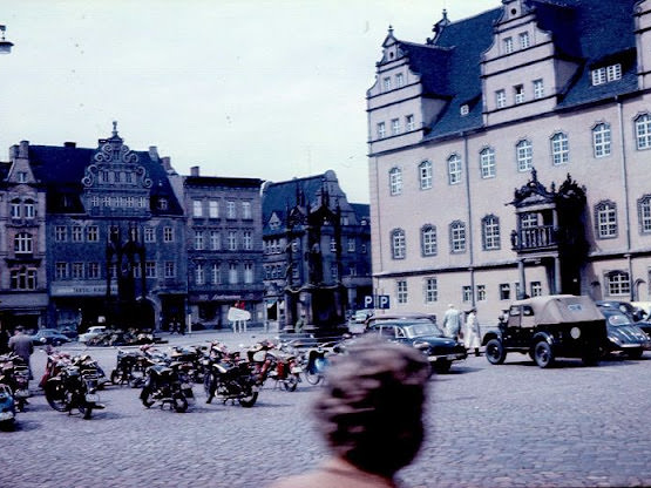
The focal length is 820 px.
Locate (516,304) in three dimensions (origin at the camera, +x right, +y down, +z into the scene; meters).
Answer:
(5.77, 1.82, 24.78)

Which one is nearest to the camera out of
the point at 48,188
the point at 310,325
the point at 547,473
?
the point at 547,473

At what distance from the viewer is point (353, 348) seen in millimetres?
2368

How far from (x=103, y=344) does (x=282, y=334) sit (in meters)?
21.0

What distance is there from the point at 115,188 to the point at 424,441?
71419 millimetres

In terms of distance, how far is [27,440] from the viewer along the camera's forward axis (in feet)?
44.0

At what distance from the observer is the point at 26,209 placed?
66.9 metres

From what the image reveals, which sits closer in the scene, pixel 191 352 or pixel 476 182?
pixel 191 352

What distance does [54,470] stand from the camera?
10.3m

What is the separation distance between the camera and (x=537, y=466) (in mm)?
9106

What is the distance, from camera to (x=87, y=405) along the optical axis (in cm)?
1613

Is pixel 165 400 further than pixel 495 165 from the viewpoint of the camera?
No

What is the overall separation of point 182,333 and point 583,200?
3638 centimetres

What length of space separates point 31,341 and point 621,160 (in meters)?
30.1

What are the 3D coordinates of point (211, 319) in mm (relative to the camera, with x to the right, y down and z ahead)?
(-10441, 6945, 75852)

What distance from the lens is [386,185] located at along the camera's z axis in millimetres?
53447

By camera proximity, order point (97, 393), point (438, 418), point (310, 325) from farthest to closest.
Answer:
point (310, 325)
point (97, 393)
point (438, 418)

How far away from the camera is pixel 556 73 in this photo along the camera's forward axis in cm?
4354

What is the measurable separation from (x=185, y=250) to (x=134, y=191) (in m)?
7.04

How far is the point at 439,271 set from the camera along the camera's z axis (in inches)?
1961

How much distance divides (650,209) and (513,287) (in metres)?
8.98

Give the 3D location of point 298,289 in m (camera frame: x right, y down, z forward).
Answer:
(-1.12, 1.87, 34.18)

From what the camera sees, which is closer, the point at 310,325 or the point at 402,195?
the point at 310,325
